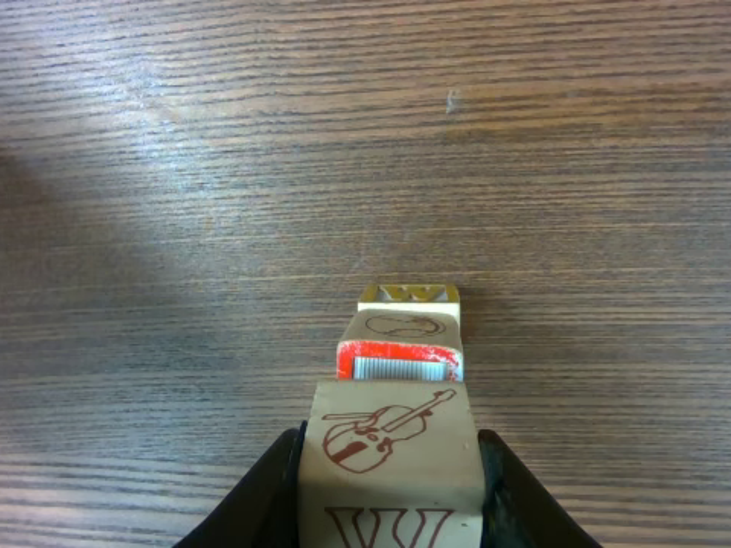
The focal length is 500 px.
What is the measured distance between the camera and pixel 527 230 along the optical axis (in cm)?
16.3

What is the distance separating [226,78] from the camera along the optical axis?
0.556 ft

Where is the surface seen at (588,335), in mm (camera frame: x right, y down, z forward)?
(77, 21, 166)

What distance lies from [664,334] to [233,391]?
0.510 ft

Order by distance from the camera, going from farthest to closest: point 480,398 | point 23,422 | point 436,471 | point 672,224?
1. point 23,422
2. point 480,398
3. point 672,224
4. point 436,471

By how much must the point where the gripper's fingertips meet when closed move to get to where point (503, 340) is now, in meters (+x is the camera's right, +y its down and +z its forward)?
(0.043, -0.011, 0.076)

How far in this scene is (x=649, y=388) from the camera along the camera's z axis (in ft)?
0.545

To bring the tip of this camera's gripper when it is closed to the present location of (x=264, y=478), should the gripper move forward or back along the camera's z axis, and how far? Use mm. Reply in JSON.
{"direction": "back", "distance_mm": 22}

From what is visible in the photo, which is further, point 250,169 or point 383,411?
point 250,169

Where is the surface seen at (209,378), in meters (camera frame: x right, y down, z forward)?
(-0.058, 0.039, 0.189)

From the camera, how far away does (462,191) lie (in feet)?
0.537

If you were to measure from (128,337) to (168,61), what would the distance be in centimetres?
10.1

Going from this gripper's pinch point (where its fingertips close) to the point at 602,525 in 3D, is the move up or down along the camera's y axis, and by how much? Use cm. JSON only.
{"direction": "down", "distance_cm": 5.9}

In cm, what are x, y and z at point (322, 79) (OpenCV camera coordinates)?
(-1.4, -6.5, 16.5)

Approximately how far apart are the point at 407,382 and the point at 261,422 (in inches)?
4.00

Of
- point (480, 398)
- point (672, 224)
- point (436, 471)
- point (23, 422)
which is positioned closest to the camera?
point (436, 471)

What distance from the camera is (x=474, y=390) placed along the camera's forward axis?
17.6 cm

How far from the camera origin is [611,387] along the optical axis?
168mm

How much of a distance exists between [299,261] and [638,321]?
4.68 inches

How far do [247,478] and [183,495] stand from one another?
0.495ft

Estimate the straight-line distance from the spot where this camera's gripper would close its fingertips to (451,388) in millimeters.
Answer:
19

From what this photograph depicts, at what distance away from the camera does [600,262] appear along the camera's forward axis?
161mm

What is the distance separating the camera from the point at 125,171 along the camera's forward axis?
0.180 m

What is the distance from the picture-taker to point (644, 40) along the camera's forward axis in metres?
0.148

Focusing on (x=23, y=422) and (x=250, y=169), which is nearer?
(x=250, y=169)

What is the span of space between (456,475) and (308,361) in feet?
0.352
